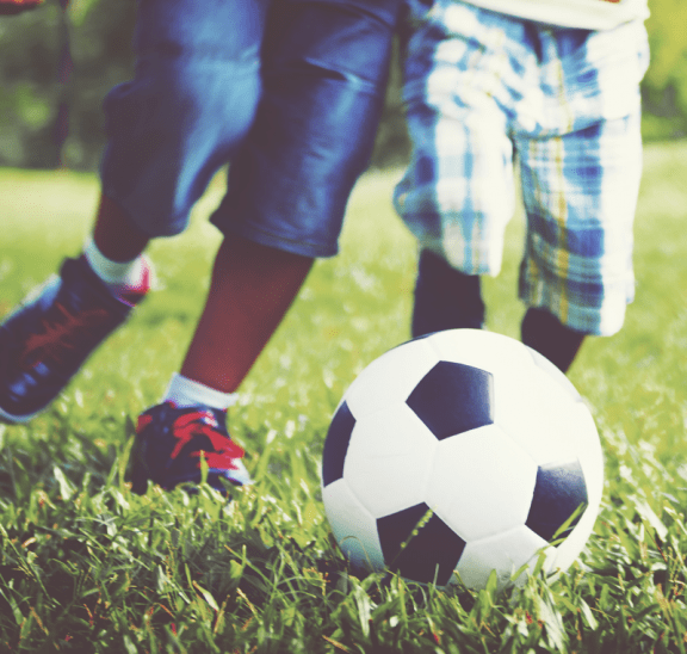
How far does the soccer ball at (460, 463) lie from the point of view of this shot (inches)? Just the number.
31
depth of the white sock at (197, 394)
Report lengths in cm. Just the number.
100
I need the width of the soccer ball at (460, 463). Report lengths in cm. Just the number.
22
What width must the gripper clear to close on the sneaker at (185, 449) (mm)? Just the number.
72
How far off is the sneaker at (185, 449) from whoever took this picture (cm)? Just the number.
97
